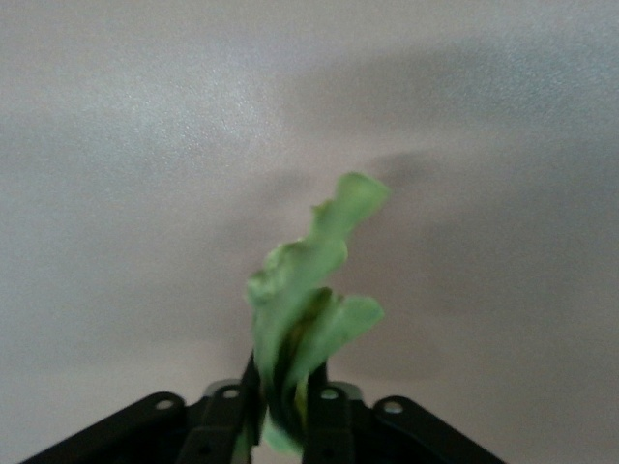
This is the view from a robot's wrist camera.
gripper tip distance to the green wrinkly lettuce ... 0.039 metres
